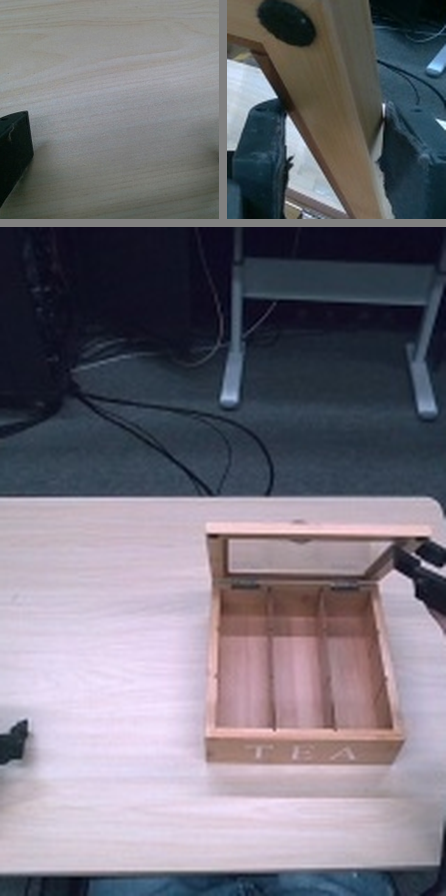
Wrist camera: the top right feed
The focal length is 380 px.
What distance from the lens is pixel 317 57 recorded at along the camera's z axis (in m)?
0.07

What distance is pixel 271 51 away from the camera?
0.08 m

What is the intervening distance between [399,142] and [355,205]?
0.331 ft

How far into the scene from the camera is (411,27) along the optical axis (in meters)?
2.26

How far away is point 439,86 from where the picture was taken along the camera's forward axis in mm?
1806

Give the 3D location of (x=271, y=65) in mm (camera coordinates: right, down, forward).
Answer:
(-14, -9, 81)

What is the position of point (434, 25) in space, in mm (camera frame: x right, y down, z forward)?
(574, -498, 2305)

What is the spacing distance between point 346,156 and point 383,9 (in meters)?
2.09

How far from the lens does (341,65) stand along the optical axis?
7.1cm

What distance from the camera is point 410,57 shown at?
2015 millimetres

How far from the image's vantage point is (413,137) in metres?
0.09

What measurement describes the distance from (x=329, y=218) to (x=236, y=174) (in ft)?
0.66

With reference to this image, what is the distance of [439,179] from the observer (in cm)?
7.5

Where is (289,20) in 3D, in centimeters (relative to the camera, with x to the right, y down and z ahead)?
(-0.8, -1.5, 6.4)

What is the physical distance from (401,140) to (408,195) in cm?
1.2

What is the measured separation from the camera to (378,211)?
0.17 metres

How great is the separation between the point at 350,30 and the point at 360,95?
1.8 cm

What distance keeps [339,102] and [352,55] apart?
13 millimetres
